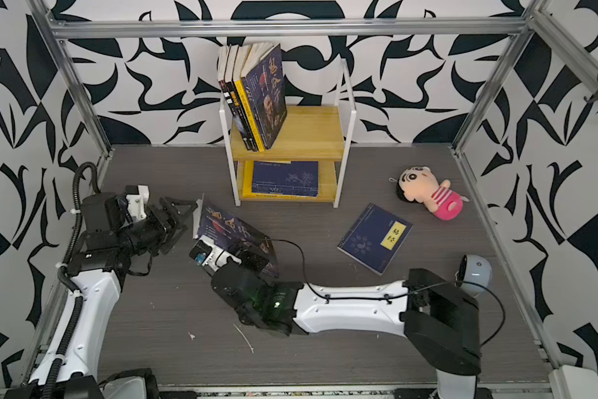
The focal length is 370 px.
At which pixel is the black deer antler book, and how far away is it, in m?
(249, 136), 0.899 m
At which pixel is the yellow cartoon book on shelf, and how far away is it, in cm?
(248, 190), 105.7 cm
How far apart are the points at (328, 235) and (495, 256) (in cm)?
44.5
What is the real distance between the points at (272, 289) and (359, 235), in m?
0.447
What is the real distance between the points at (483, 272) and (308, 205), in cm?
46.6
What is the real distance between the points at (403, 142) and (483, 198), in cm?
30.5
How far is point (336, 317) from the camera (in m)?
0.543
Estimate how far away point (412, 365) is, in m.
0.819
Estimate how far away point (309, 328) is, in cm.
58.4
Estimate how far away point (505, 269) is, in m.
1.002
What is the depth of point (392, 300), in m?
0.496
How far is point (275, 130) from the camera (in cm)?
96.0
